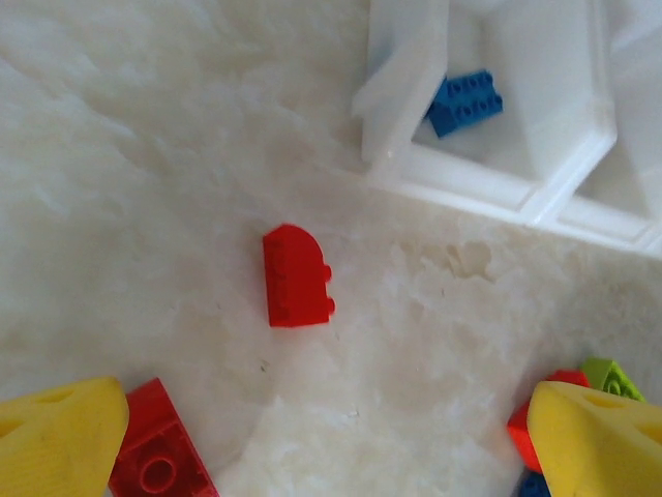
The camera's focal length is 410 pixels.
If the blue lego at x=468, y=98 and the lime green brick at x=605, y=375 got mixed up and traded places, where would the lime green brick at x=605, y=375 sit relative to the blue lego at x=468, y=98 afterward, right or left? left
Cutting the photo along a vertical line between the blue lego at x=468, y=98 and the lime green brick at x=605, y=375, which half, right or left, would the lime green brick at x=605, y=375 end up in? right
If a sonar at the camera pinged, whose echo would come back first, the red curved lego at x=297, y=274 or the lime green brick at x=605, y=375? the red curved lego
